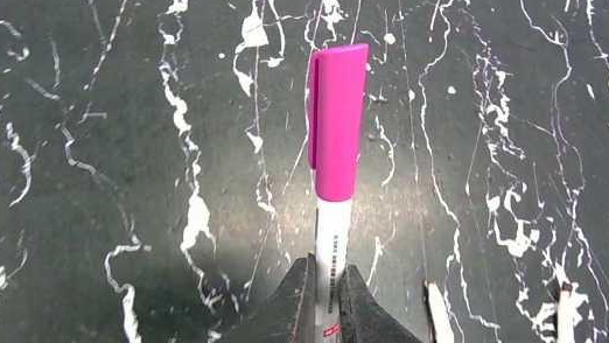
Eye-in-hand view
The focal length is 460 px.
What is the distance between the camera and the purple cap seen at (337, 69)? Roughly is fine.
Around 10 cm

